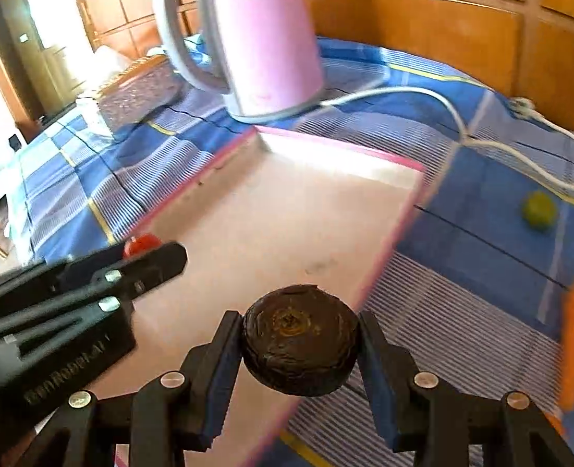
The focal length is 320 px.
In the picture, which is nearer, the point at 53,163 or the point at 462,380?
the point at 462,380

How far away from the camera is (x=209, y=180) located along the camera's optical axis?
305 mm

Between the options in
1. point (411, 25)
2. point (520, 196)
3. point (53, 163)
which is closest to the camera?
point (520, 196)

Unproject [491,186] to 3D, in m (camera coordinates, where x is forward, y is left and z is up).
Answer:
(0.253, -0.190, 0.044)

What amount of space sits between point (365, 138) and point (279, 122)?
0.116m

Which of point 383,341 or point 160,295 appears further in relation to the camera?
point 160,295

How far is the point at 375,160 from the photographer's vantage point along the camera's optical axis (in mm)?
267

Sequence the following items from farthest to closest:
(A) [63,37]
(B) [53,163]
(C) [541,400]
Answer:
(A) [63,37] → (B) [53,163] → (C) [541,400]

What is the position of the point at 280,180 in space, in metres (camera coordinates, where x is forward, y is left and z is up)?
(0.304, 0.007, 0.051)

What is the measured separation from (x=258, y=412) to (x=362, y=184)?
0.673ft

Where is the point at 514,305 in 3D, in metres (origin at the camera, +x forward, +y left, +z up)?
(0.184, -0.162, -0.052)

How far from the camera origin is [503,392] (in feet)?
0.480

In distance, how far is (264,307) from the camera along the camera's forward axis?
0.110m

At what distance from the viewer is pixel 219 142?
1.268 ft

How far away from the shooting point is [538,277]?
0.629ft

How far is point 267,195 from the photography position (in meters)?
0.293

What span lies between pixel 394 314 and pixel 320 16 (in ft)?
1.662

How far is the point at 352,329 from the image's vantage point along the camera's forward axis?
4.09 inches

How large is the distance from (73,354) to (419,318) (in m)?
0.193

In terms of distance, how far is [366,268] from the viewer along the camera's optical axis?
222mm

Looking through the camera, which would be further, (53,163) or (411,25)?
(53,163)

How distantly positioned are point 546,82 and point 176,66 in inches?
18.75

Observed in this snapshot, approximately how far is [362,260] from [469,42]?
36.6cm
